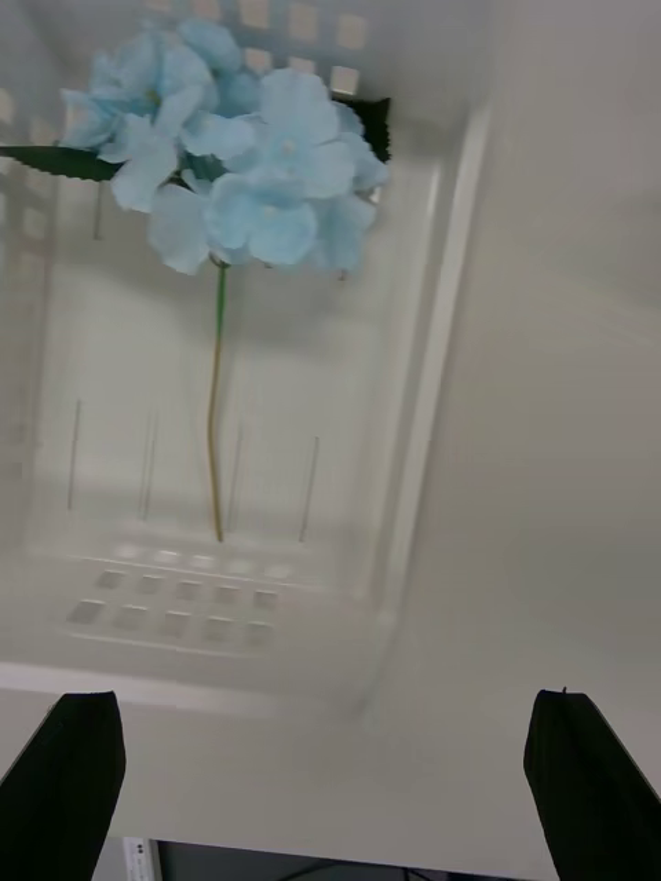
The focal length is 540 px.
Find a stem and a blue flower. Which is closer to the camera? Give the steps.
Stem: pixel (212, 417), depth ≈ 35.9 cm
Blue flower: pixel (234, 215), depth ≈ 25.0 cm
Depths: 25.0 < 35.9
Closer to the camera: blue flower
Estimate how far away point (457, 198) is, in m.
0.320
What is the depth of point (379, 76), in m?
0.300
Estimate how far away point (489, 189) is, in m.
0.353
